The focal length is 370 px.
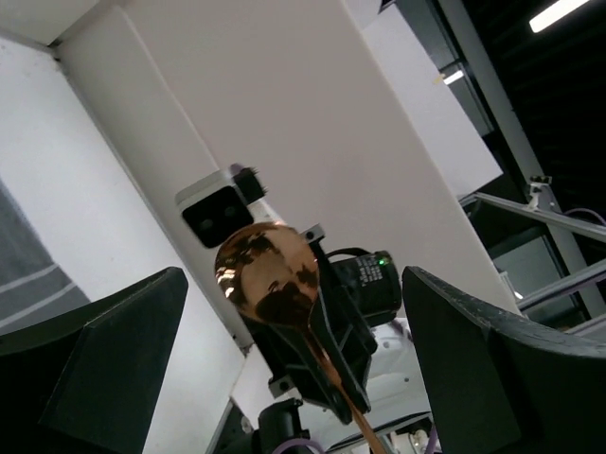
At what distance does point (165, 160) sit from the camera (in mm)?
768

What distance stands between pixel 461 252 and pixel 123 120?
0.746 metres

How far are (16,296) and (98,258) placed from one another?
0.152 metres

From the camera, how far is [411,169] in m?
0.736

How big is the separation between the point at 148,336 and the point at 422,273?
9.2 centimetres

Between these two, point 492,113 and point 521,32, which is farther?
point 492,113

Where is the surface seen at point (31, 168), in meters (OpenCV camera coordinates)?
(-0.374, -0.087, 0.500)

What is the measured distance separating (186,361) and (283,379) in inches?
15.99

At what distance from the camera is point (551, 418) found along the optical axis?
6.0 cm

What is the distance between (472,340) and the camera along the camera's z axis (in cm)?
8.4

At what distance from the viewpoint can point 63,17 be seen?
2.224ft

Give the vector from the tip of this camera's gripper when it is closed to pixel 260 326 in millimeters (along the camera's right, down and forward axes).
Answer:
(-24, 46, 95)

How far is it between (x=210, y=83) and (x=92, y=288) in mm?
454

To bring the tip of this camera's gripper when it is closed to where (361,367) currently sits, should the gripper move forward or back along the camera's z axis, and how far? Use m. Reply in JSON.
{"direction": "forward", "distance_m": 0.088}

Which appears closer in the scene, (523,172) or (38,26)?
(38,26)

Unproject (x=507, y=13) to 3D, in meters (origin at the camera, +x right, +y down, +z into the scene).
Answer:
(1.688, -1.835, 3.074)

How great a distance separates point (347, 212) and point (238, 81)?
1.115 feet

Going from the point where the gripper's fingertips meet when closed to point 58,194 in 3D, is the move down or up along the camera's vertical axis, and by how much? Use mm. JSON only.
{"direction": "up", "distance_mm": 70}

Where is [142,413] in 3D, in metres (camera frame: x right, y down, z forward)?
(-0.048, 0.054, 0.109)

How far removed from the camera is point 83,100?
71.4cm

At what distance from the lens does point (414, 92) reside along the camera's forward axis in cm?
195.6

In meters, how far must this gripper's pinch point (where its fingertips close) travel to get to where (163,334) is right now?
0.052

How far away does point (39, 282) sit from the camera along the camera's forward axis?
41.4 centimetres

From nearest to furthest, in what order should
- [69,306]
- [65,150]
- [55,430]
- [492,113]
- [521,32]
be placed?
[55,430] < [69,306] < [65,150] < [521,32] < [492,113]

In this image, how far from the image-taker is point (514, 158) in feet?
11.948

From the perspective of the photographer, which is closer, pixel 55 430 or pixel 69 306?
pixel 55 430

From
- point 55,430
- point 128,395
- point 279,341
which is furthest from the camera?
point 279,341
